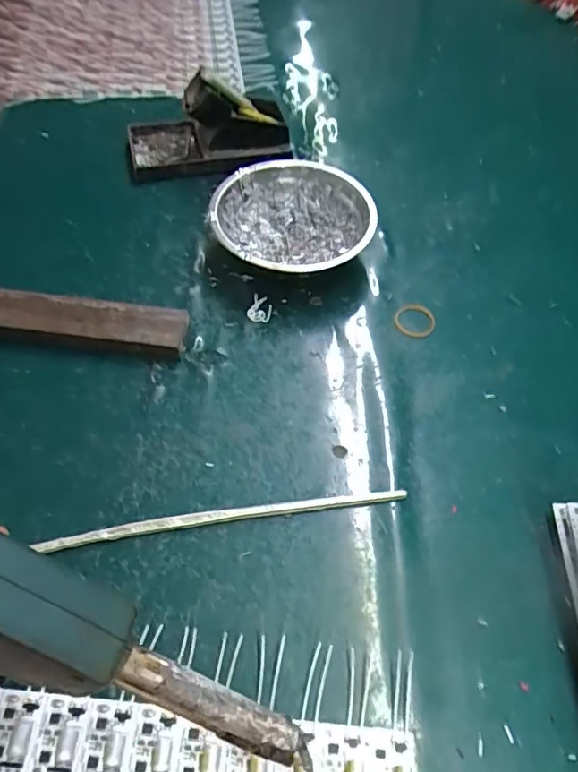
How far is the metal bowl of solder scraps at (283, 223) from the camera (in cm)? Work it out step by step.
Opposite edges: (208, 216), (378, 216)
True size ~ 13.9 cm
Apparent size = 378 - 208 = 170 px
Focal length ~ 540 px
Depth = focal length * true size / apparent size = 540 * 13.9 / 170 = 44.2 cm
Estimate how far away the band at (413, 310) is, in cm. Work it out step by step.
Opposite edges: (393, 321), (435, 321)
True size ~ 3.2 cm
Apparent size = 435 - 393 = 42 px
Depth = focal length * true size / apparent size = 540 * 3.2 / 42 = 41.1 cm
